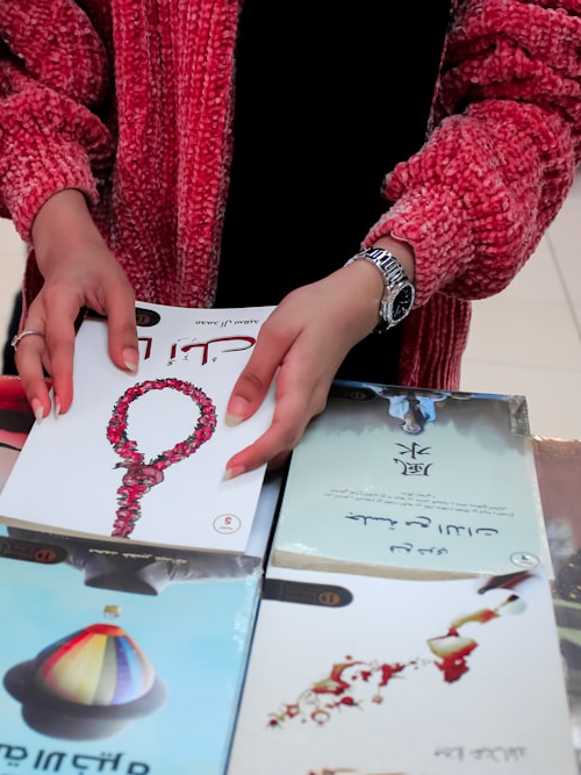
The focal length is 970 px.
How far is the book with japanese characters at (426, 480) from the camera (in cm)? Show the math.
Edges: (269, 555), (548, 553)
Actual size ≈ 21.5 cm
Apparent size = sqrt((548 - 269)^2 + (555 - 553)^2) = 279 px
Depth = focal length * actual size / apparent size = 970 * 21.5 / 279 = 74.7 cm
